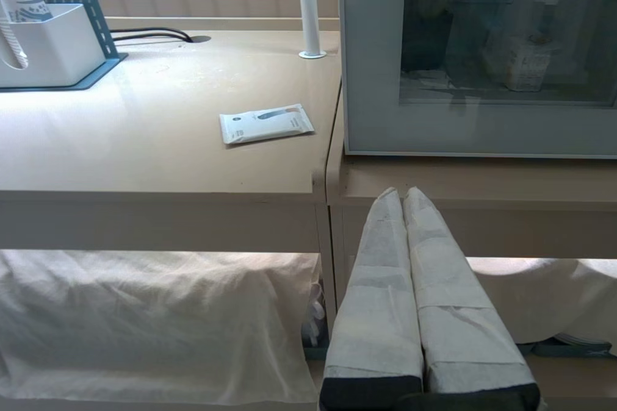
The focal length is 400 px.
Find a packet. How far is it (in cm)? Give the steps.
Position in the image: (276, 122)
Endpoints: (221, 130), (308, 118)
Size in the image = √((308 − 221)² + (130 − 118)²) = 88 px
Real size ≈ 12.2 cm
Distance = focal length × real size ÷ size in the image = 400 × 12.2 ÷ 88 = 55.5 cm
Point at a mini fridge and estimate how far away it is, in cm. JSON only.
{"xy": [485, 78], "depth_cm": 43.3}
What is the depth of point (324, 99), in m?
0.650
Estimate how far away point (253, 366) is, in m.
0.771
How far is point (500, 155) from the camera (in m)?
0.490
